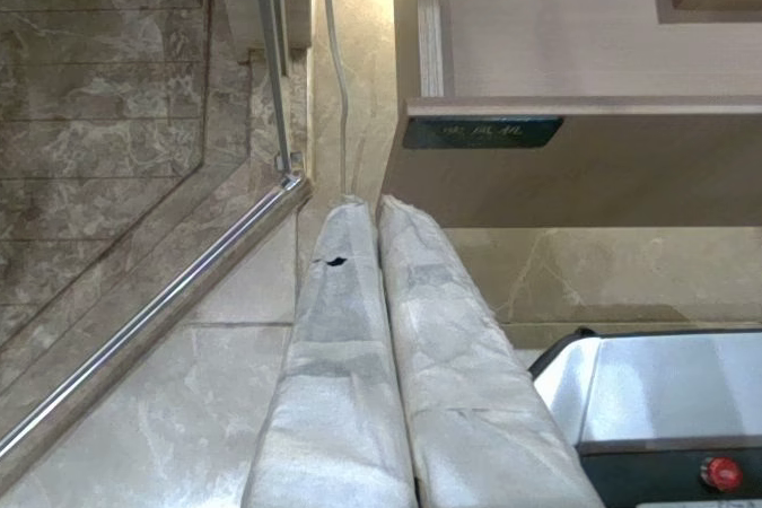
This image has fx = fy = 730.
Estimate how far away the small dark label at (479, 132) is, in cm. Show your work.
Actual size ≈ 9.7 cm
Edges: (404, 132), (557, 132)
Size in pixels = 557 − 404 = 153 px
Depth = focal length × actual size ÷ size in pixels = 730 × 9.7 ÷ 153 = 46.3 cm
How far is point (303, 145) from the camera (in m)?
0.859
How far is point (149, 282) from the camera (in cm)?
81.8
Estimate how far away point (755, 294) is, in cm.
84.5
